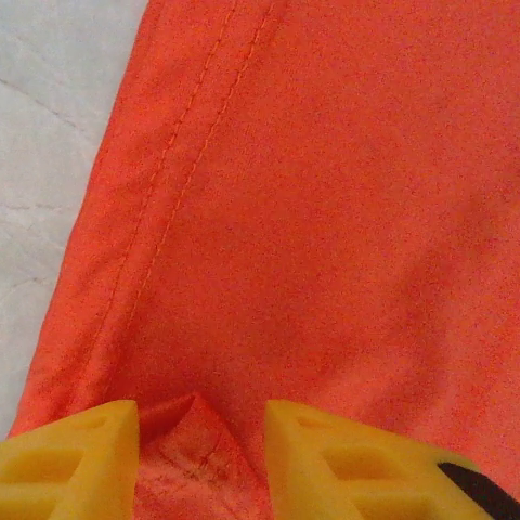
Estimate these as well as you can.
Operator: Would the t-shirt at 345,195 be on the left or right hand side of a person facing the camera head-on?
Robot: Left
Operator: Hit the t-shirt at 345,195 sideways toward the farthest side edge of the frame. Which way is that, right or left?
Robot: Left
